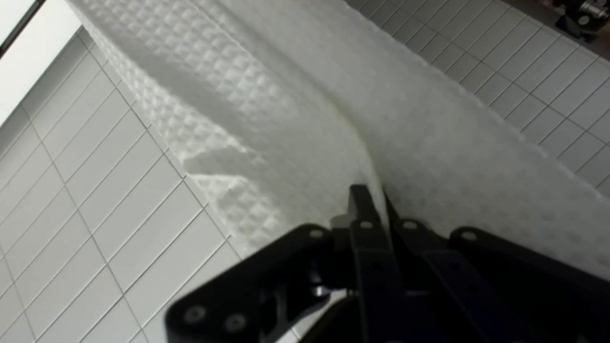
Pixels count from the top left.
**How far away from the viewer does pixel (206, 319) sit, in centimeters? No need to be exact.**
about 8 centimeters

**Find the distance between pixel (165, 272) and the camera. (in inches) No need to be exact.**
about 25 inches

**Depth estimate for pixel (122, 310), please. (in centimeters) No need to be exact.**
about 66 centimeters

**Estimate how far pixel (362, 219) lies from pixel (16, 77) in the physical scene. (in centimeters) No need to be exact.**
about 97 centimeters

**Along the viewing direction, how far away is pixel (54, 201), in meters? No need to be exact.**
about 0.78 meters

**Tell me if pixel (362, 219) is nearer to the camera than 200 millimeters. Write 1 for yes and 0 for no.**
1

